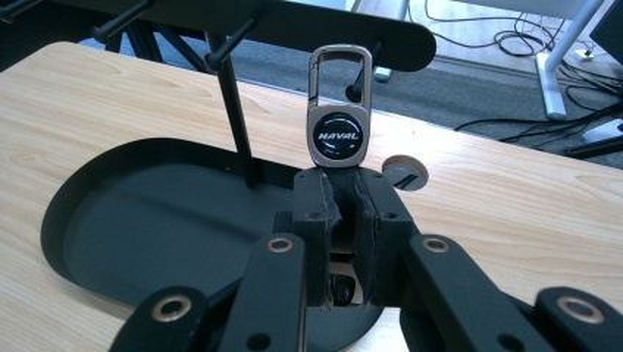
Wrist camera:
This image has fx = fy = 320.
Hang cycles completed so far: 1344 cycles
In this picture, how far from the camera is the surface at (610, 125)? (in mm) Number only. 1325
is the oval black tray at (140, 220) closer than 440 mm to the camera yes
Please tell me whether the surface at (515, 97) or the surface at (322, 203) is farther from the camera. surface at (515, 97)
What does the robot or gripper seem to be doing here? It seems to be moving a keychain to or from a hook on a black stand.
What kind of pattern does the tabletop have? Light wood grain
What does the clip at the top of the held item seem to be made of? Shiny metal
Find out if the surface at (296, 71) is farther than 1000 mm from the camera yes
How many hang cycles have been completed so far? 1344 cycles
